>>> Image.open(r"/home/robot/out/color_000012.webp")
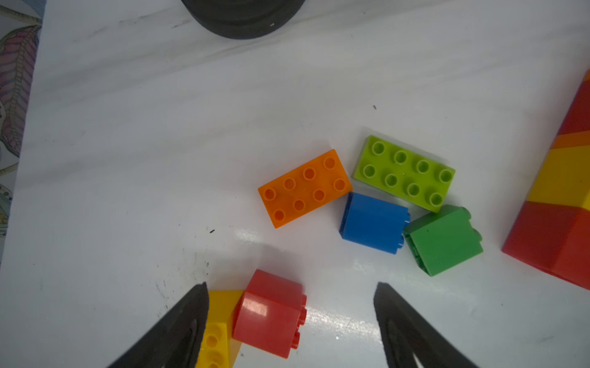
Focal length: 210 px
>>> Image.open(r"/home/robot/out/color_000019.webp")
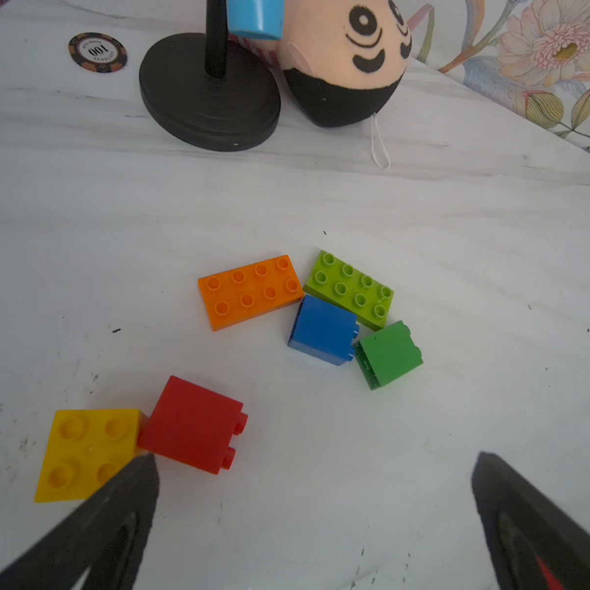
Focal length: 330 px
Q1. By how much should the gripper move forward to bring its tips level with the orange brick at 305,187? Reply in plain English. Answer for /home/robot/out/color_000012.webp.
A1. Depth-wise, along the approach, the orange brick at 305,187 lies in front of the fingers by 68 millimetres.

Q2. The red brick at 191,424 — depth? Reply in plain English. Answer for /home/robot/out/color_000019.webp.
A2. Seen from the camera, the red brick at 191,424 lies at a depth of 156 millimetres.

